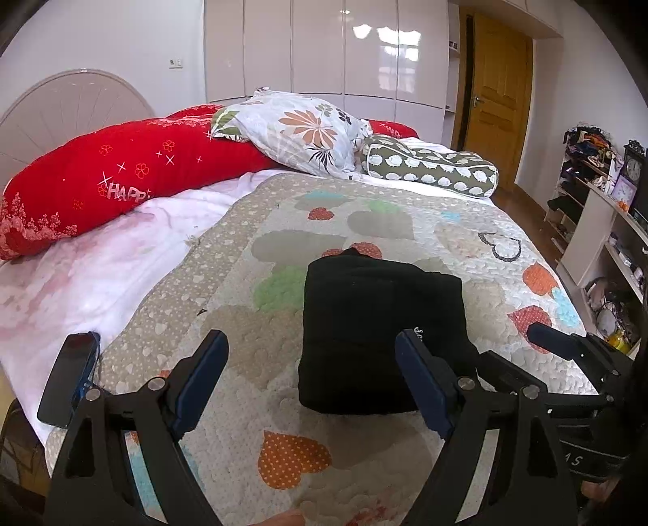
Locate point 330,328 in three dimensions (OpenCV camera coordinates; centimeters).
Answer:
(1.7, 5.7, 22.0)

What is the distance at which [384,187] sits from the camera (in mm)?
603

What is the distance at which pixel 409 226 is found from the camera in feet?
1.446

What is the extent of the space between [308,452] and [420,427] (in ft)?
0.342

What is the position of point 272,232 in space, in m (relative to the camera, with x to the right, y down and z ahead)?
(-0.067, -0.055, 0.425)

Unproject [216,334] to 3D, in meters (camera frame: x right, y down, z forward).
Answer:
(-0.044, 0.033, 0.108)

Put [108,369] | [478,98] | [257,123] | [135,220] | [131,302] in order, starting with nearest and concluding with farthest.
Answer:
[108,369] < [131,302] < [135,220] < [257,123] < [478,98]

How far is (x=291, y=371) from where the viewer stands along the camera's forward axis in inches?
9.20

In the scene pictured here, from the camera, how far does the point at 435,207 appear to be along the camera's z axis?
0.526 m

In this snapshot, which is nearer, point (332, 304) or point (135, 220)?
point (332, 304)

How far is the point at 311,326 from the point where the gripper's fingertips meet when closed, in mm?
101

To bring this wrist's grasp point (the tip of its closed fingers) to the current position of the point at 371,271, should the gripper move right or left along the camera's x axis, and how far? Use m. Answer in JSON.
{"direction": "right", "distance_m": 0.066}

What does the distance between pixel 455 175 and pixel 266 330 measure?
2.059 feet

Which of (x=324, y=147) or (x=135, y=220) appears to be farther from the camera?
(x=324, y=147)

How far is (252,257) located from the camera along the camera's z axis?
1.232 feet

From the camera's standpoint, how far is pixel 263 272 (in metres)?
0.351

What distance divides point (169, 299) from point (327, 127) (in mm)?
642

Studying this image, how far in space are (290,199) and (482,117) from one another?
8.849 ft

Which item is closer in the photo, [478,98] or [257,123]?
[257,123]

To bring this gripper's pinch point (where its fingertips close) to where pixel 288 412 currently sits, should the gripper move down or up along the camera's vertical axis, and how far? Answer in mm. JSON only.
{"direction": "down", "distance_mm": 100}

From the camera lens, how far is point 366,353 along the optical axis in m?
0.200

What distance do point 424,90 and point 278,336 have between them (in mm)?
2210

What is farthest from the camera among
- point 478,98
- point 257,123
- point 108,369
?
point 478,98

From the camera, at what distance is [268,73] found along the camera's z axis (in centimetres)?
167.5

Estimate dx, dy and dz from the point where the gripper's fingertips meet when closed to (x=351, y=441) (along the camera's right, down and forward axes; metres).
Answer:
(0.035, 0.119, 0.045)

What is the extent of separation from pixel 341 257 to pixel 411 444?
231mm

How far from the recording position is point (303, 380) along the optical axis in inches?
7.61
